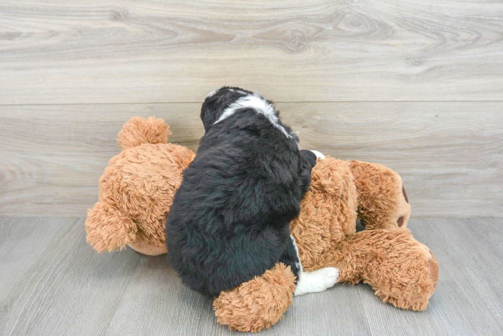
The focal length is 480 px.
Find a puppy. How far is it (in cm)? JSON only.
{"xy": [241, 199], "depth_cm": 61.1}
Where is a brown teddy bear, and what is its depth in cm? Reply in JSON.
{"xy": [311, 230], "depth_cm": 69.5}
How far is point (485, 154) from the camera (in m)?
0.846
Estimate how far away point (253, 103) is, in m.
0.662
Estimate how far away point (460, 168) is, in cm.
85.8
